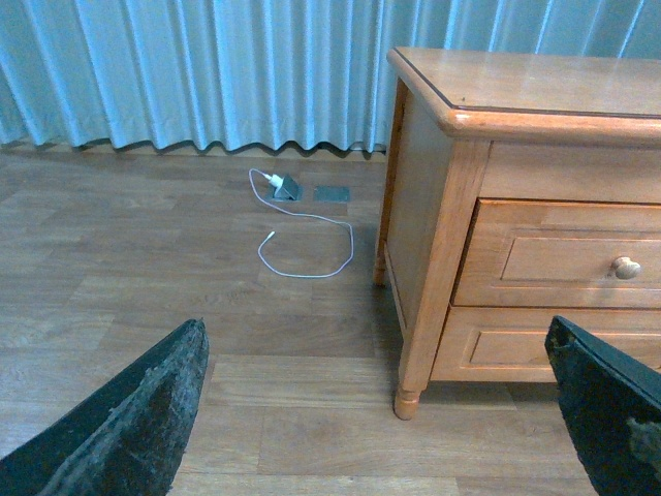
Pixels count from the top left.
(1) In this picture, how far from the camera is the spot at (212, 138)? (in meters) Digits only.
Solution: 1.67
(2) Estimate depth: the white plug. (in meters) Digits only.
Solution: 1.40
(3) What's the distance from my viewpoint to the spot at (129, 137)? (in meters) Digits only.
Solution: 1.65
